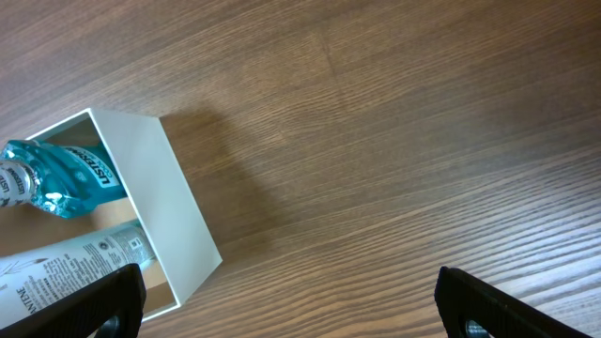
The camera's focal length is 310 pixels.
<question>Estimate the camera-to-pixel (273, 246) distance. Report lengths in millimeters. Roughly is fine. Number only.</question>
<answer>350</answer>
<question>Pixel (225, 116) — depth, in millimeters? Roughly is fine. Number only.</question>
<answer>344</answer>
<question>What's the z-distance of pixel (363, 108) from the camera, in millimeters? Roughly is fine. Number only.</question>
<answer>327</answer>
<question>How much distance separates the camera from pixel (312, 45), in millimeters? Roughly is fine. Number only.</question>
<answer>328</answer>
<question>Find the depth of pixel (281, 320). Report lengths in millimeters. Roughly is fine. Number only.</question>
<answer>355</answer>
